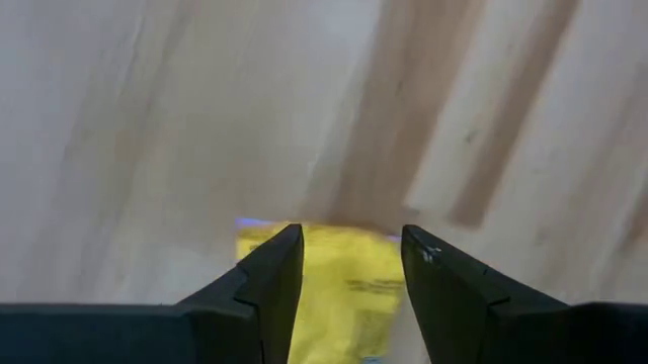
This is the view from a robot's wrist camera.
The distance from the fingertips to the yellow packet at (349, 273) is 31 millimeters.
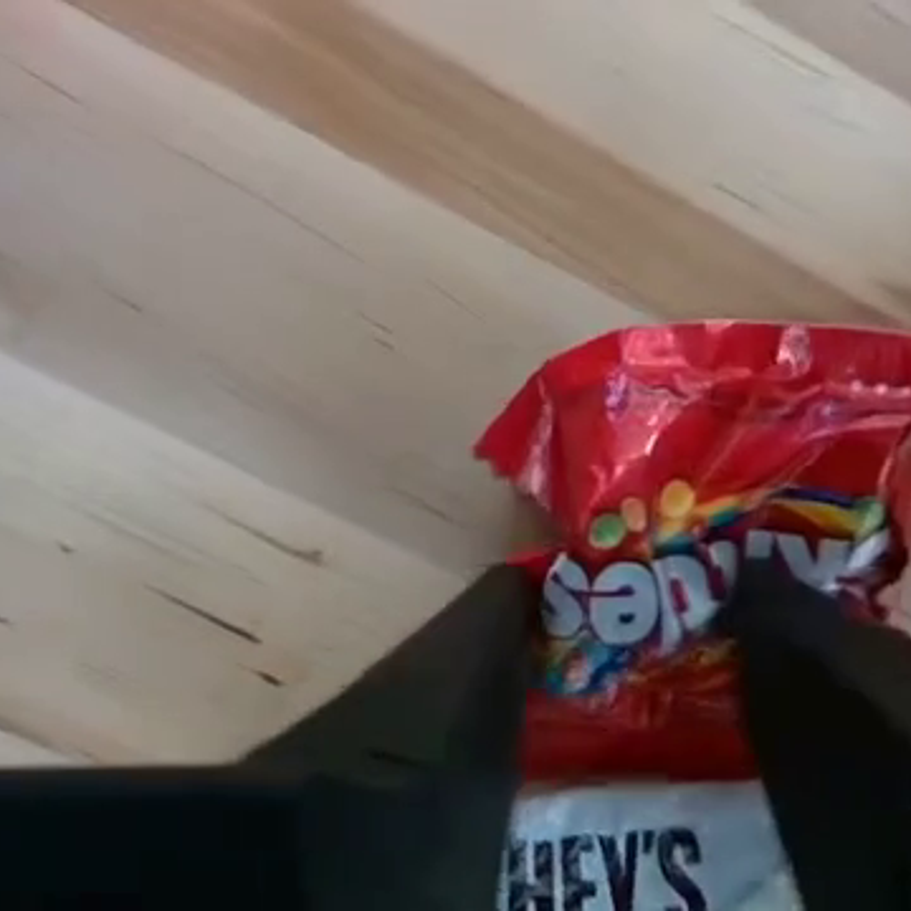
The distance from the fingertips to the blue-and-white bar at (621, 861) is 33 millimeters.
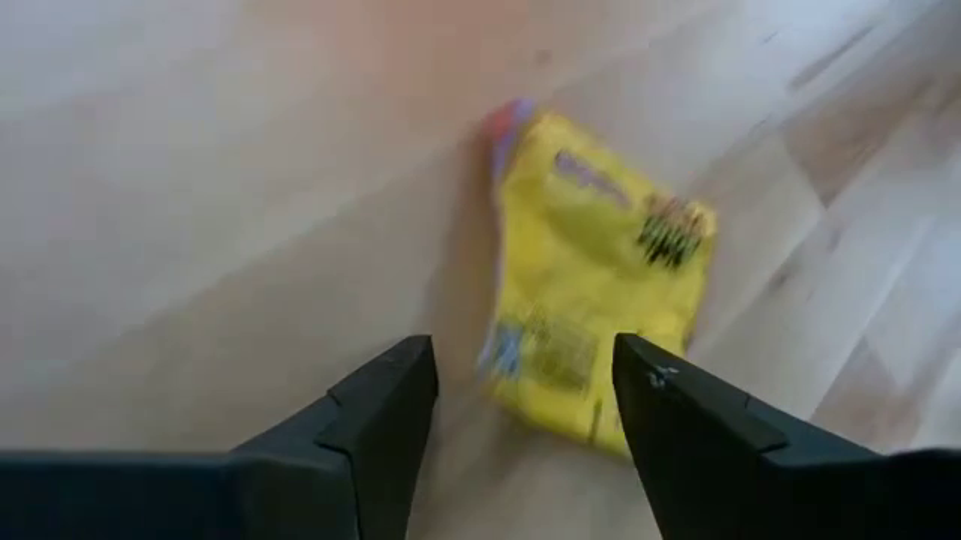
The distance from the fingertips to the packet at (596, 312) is 25 millimeters.
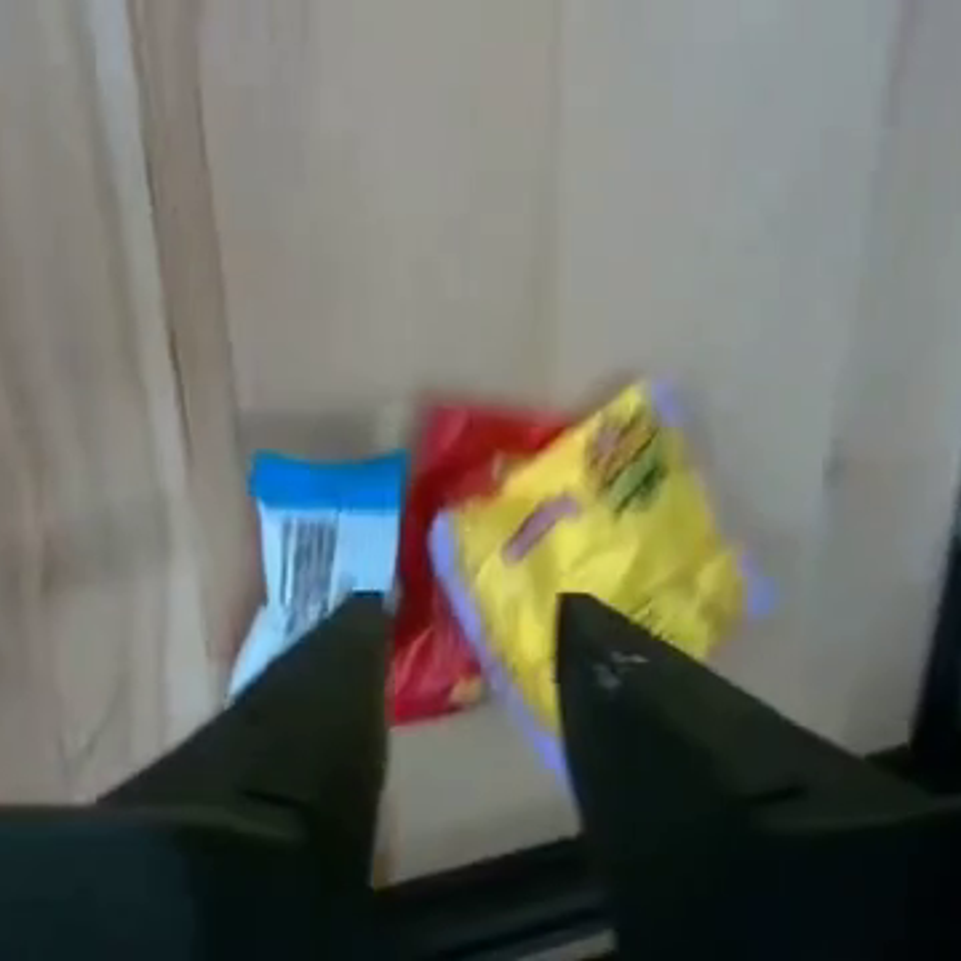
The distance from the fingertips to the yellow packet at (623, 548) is 110 millimeters.
